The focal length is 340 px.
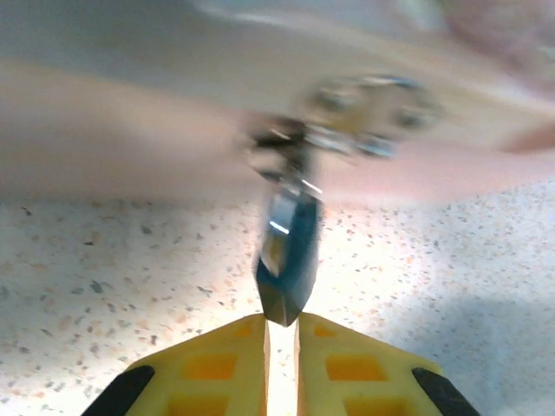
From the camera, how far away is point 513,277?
0.837 feet

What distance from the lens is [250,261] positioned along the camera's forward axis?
0.151 m

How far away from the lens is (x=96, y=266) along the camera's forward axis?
12.2 centimetres

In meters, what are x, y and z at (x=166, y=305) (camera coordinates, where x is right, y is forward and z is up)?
(-0.044, 0.133, -0.039)

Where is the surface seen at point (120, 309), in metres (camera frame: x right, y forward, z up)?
(-0.058, 0.125, -0.038)

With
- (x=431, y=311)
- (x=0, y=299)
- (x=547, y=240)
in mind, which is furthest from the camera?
(x=547, y=240)

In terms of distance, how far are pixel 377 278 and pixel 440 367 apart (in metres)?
0.079

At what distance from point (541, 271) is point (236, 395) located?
31.6cm

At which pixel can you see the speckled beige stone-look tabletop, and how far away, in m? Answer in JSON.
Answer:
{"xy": [104, 269], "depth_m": 0.123}

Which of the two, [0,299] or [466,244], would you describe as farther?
[466,244]

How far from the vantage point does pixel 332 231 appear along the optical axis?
174 millimetres

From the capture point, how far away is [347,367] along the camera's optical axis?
2.77 inches

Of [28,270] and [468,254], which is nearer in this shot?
[28,270]

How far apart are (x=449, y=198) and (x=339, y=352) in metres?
0.188

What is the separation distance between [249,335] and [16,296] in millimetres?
86

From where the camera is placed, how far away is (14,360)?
0.109m

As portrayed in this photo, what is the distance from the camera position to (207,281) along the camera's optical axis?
0.463ft

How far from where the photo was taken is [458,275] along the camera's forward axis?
223 millimetres

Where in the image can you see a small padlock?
(286,251)
